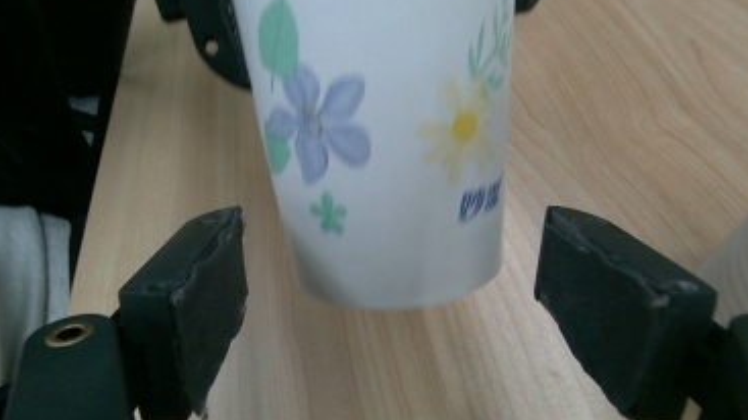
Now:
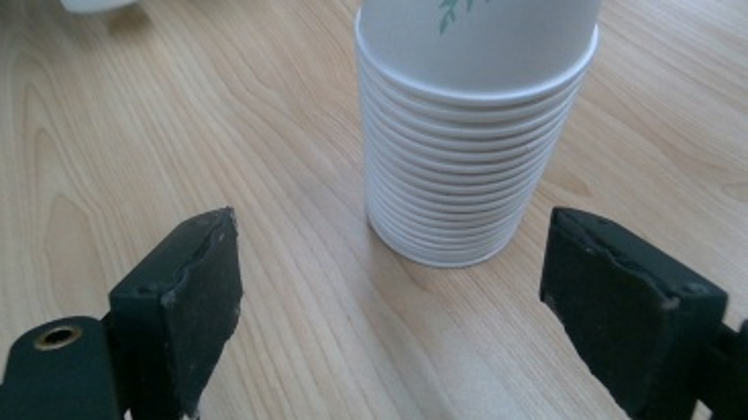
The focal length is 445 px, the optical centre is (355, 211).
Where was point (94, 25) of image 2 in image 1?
hidden
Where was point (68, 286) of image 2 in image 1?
[307, 322]
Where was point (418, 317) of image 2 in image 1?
out of view
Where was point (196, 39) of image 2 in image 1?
hidden
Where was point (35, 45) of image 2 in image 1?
hidden
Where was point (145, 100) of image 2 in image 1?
hidden
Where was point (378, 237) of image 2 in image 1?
hidden
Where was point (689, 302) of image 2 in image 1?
on the gripper
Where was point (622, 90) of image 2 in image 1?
out of view
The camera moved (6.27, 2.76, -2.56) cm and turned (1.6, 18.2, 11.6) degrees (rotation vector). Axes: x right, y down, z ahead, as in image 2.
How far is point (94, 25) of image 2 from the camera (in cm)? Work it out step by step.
In image 1: hidden, so can't triangulate
Depth ≈ 32.0 cm
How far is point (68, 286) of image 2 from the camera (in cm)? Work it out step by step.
In image 1: (307, 322)
Lens distortion: small
With the camera's turn undone = (307, 322) rotated by (-1.6, -18.2, -11.6) degrees = (182, 368)
Parallax in x = 182 − 68 = 114 px
Pixels from centre = 182 − 355 = -173 px
Depth = (focal length × move right − pixels from centre × move ahead) / parallax = (445 × 6.27 − (-173) × (-2.56)) / 114 = (2790.15 − 442.88) / 114 = 2347.27 / 114 = 20.6 cm
